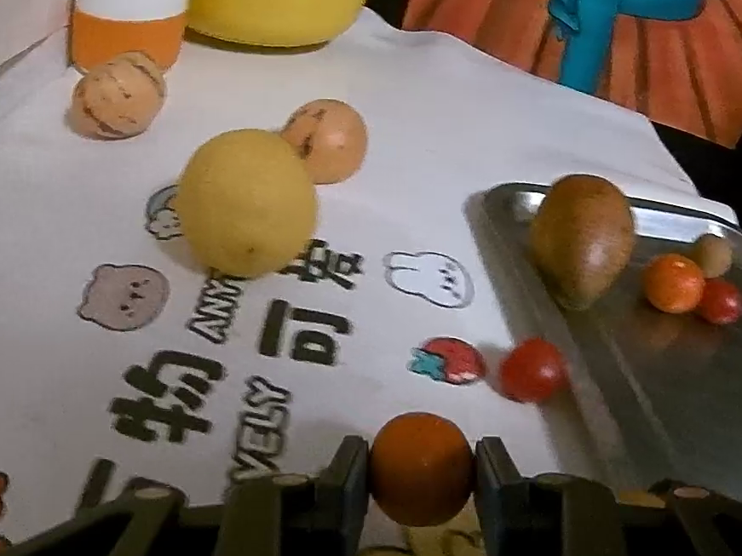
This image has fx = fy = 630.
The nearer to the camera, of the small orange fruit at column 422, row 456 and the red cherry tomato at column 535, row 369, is the small orange fruit.
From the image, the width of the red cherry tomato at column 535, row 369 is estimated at 1.0 in.
